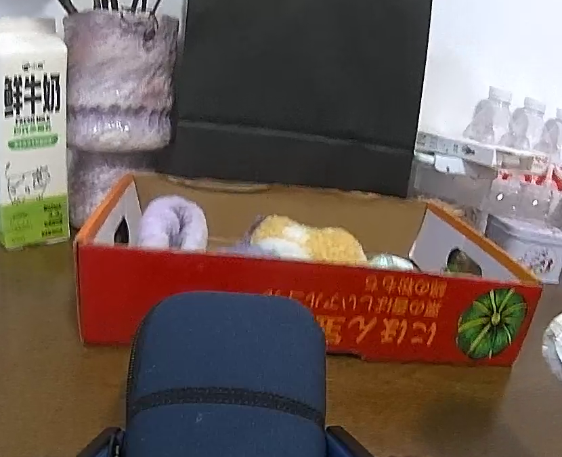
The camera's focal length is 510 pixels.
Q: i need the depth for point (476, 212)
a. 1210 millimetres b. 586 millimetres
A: b
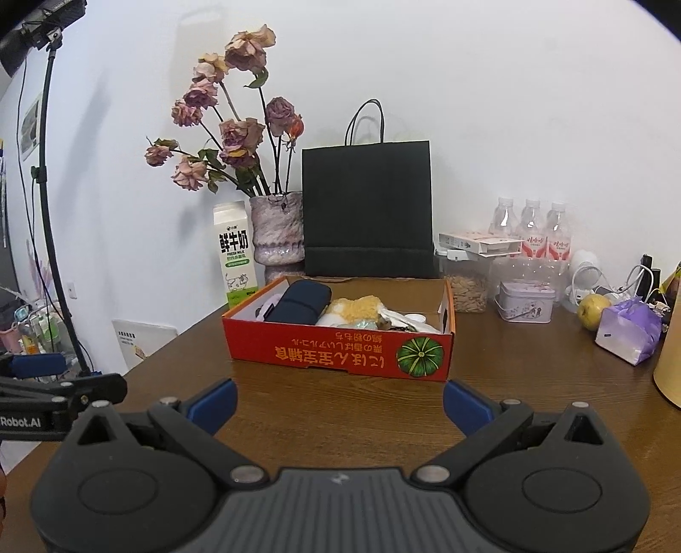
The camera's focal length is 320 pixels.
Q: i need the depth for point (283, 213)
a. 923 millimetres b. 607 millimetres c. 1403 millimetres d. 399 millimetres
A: b
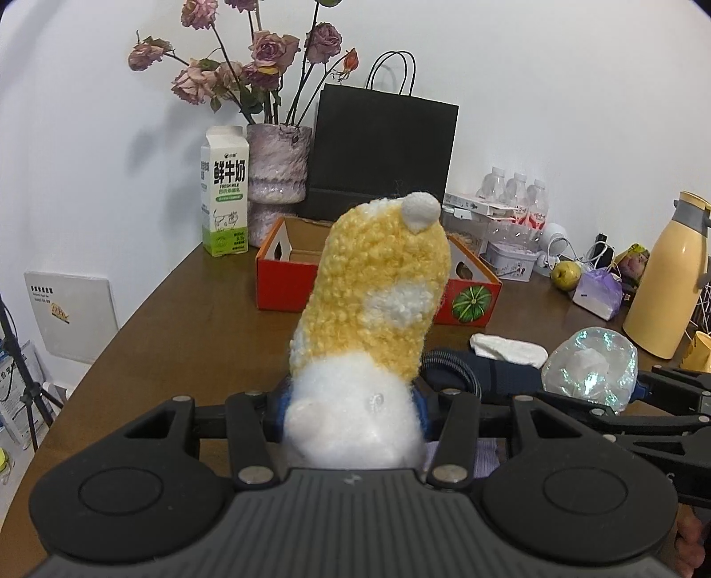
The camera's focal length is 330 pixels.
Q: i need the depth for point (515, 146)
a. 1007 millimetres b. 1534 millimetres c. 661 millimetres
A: c
